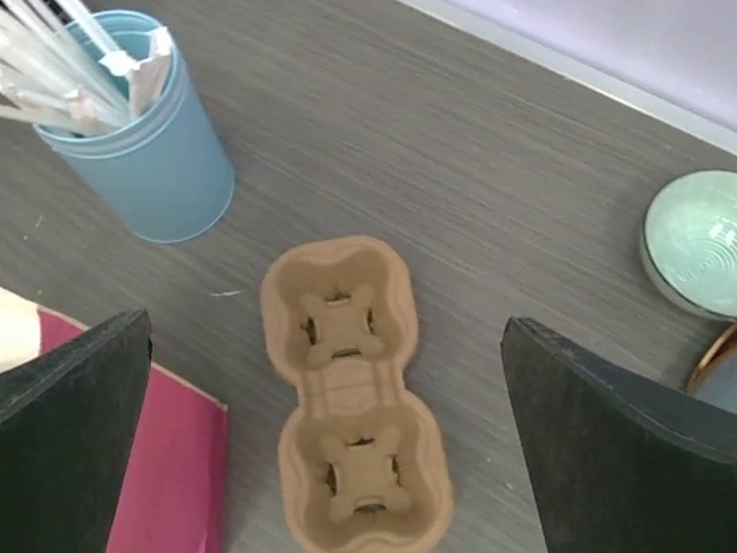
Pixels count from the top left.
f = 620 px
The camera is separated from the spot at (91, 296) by 50.0 centimeters.
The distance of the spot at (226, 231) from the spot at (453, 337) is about 20.6 centimeters.
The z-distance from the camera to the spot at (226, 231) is 51.7 centimeters.
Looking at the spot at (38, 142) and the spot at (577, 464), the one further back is the spot at (38, 142).
